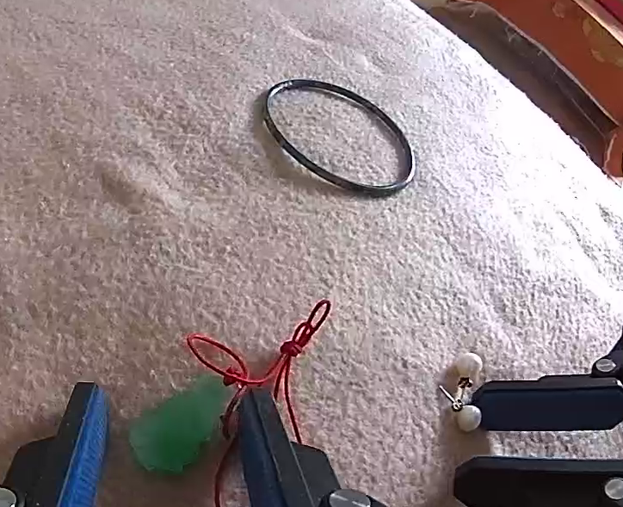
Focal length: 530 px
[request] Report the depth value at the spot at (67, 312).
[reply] 12.6 centimetres from the camera.
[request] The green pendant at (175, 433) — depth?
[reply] Roughly 11.8 centimetres from the viewpoint.
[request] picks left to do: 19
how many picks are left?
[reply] 19 picks
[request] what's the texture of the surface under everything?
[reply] It's a fuzzy, fleecy fabric with a short nap.
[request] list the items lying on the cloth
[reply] There's a dark bangle, a green pendant on a red cord, and a pair of white pearl earrings.
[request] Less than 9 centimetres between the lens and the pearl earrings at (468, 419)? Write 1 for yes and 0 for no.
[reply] 0
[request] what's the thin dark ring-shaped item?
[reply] It looks like a bangle bracelet.
